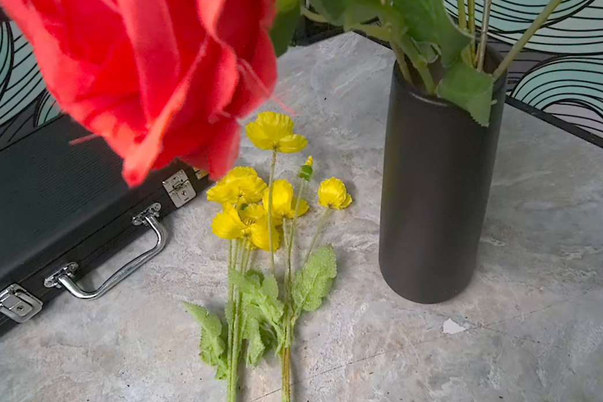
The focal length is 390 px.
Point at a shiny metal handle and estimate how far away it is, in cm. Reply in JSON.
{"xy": [65, 276], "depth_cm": 41.4}
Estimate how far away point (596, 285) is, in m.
0.392
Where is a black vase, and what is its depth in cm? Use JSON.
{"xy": [442, 149], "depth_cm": 25.5}
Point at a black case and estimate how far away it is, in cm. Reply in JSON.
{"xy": [38, 211], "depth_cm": 41.7}
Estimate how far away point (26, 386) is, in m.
0.380
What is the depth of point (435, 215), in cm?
30.2
